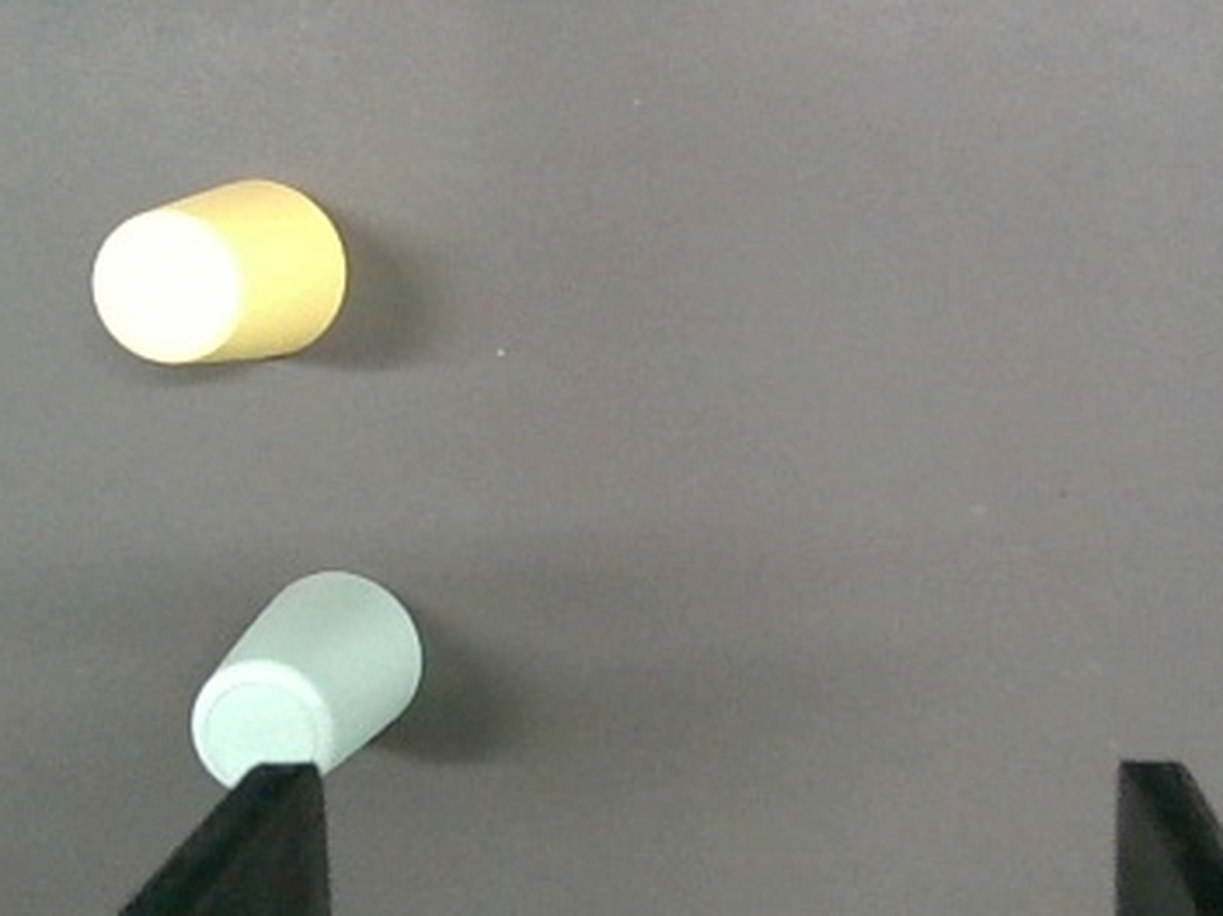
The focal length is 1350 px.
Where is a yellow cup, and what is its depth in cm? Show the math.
Position in the image: (235, 269)
Edges: (92, 286), (341, 261)
Size in the image = √((341 - 92)² + (286 - 261)²) = 250 px
True size ≈ 10.0 cm
Depth = focal length · true size / size in the image = 1350 · 10.0 / 250 = 54.0 cm
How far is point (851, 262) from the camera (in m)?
0.573
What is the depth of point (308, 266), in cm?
55.1
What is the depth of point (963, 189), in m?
0.568
